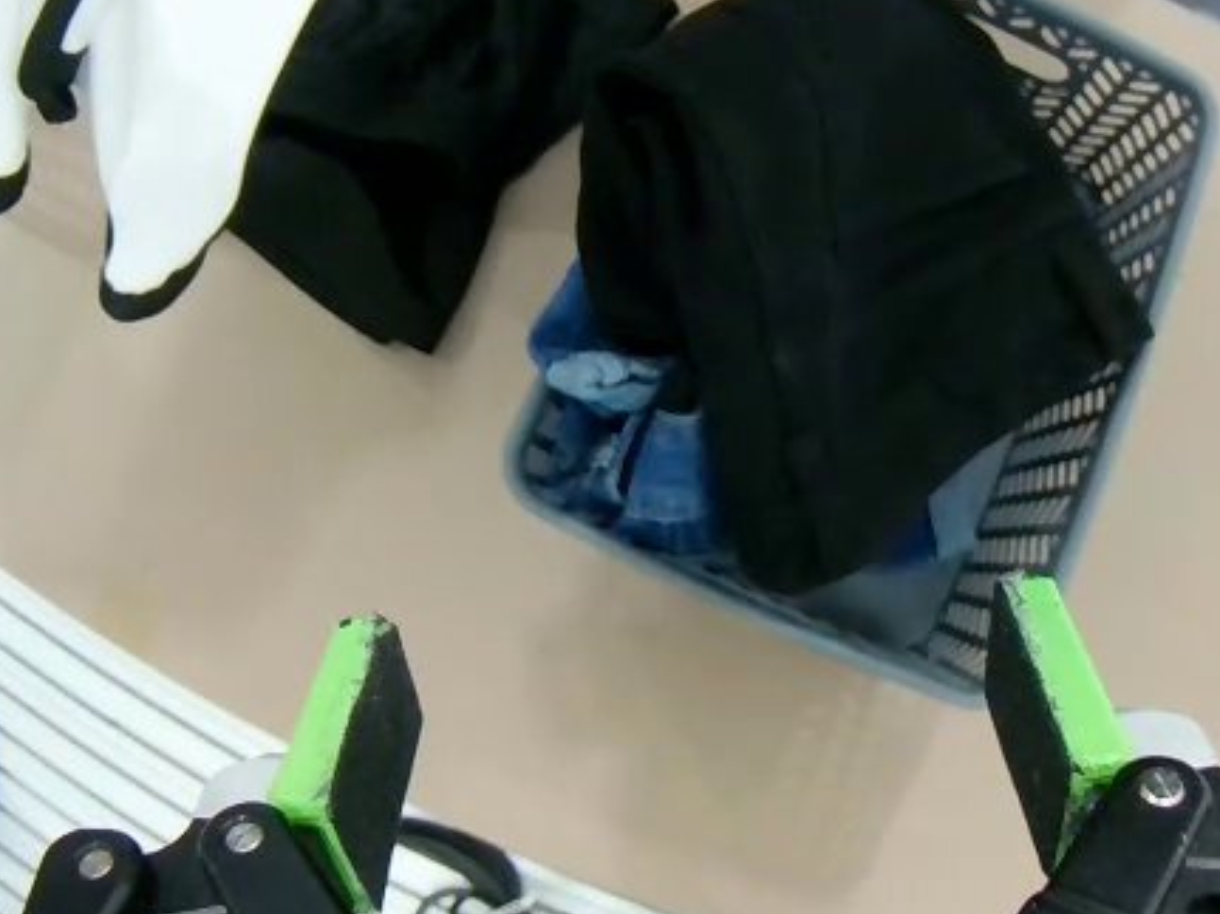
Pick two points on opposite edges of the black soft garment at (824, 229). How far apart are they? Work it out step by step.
Actual size ≈ 19.9 cm
Edge pixels: (697, 12), (962, 463)
Size in pixels = √((962 - 697)² + (463 - 12)²) = 523 px
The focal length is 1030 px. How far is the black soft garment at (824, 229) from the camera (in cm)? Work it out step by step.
Distance = focal length × actual size / size in pixels = 1030 × 19.9 / 523 = 39.2 cm
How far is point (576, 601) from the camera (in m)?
0.498
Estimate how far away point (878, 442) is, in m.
0.377
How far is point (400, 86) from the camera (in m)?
0.491
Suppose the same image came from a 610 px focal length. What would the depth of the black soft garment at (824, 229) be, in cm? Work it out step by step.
Distance = focal length × actual size / size in pixels = 610 × 19.9 / 523 = 23.2 cm
